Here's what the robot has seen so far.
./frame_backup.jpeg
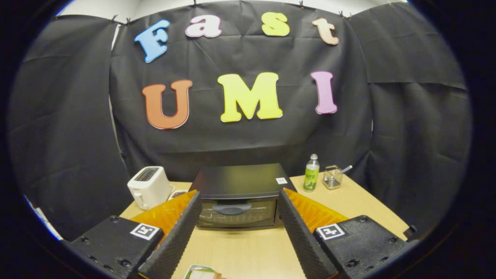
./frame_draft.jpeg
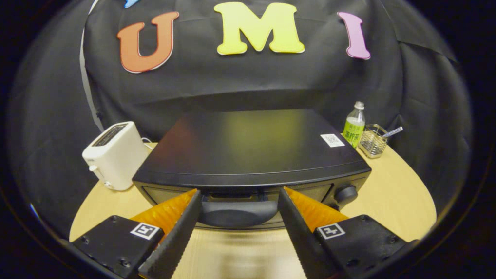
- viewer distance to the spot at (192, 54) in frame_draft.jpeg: 0.48 m
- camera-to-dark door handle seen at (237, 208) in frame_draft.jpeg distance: 0.14 m
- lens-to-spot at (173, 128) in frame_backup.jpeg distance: 0.81 m
